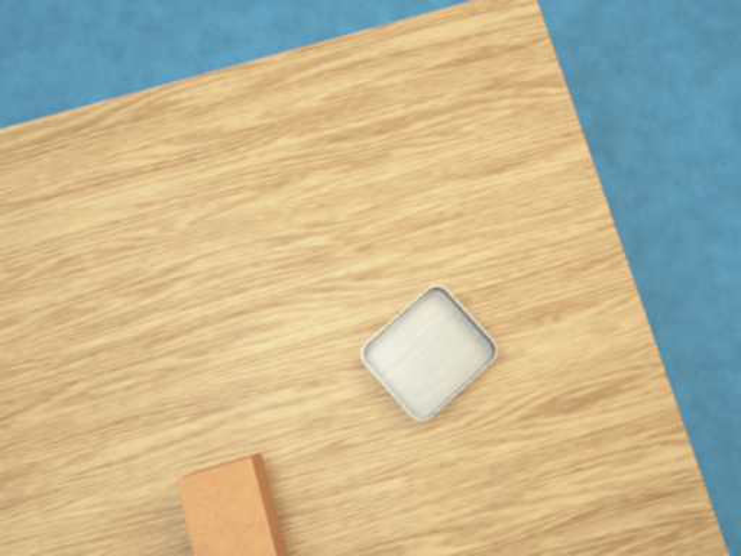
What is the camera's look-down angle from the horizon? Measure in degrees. 81 deg
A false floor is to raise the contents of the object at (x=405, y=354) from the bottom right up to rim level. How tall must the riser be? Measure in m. 0.03 m
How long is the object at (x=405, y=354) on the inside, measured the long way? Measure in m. 0.13 m
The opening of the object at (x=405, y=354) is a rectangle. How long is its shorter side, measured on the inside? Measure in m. 0.12 m
